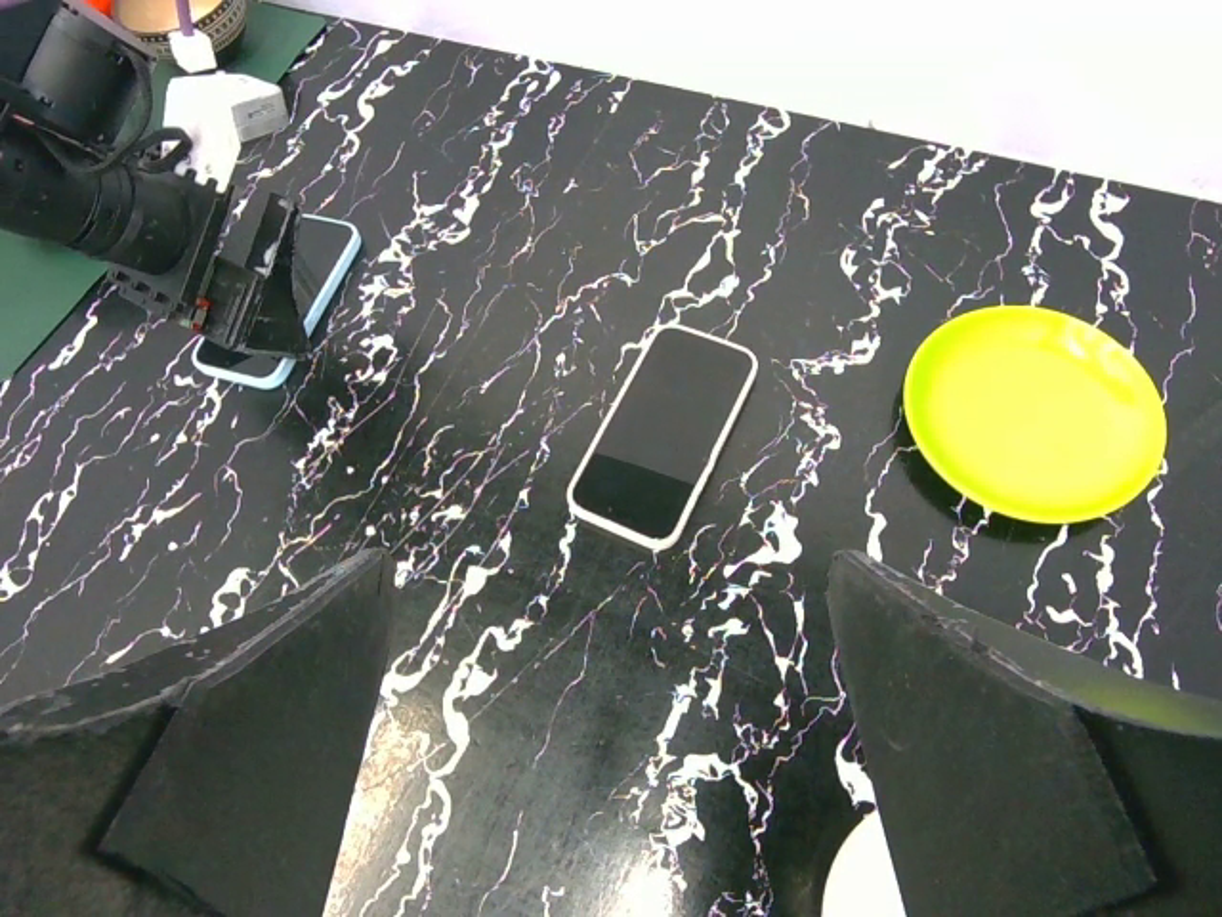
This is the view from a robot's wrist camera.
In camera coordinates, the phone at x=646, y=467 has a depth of 0.472 meters.
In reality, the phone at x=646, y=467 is 0.077 meters wide.
